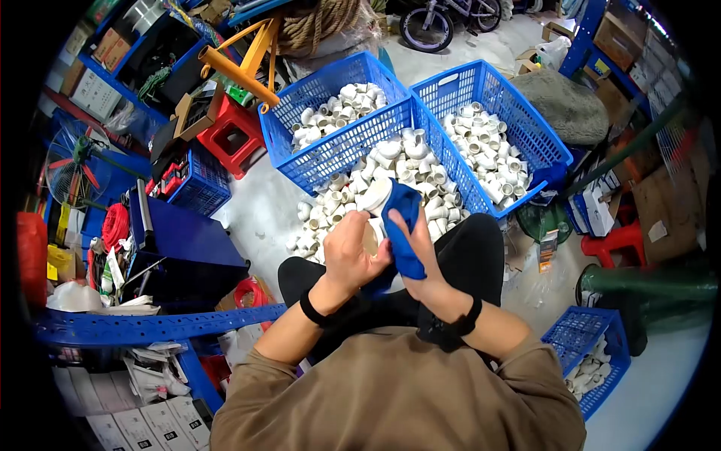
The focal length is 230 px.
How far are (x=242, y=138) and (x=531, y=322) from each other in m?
2.499

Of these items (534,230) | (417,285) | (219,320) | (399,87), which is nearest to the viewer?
(417,285)

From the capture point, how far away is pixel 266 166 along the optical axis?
4.619ft

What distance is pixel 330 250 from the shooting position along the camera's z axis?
32.1 cm

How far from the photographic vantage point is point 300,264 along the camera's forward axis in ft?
2.312

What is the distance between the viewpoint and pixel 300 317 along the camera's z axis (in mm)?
346

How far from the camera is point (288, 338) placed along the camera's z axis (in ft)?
1.102

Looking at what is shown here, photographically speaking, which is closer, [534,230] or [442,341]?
[442,341]

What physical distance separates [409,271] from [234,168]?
1.609 meters

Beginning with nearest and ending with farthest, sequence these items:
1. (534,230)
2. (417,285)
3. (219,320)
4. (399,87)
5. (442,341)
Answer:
(417,285) < (442,341) < (219,320) < (399,87) < (534,230)

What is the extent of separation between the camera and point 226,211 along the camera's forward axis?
143.6 cm

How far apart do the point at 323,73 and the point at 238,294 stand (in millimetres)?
1318

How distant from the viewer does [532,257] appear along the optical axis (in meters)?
1.081

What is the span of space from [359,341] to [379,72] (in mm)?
1241

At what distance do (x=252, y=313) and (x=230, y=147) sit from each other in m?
1.476

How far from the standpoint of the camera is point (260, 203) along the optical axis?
55.29 inches

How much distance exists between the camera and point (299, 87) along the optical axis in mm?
1105

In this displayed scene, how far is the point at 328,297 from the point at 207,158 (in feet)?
5.202

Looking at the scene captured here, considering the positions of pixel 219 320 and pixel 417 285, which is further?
pixel 219 320

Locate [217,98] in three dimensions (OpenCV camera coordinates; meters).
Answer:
(-0.942, -0.748, 1.016)

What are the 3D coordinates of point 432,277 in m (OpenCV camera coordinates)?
(0.080, 0.072, 0.294)

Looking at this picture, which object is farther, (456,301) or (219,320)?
(219,320)

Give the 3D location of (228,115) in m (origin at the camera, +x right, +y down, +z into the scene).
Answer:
(-0.876, -0.646, 1.092)
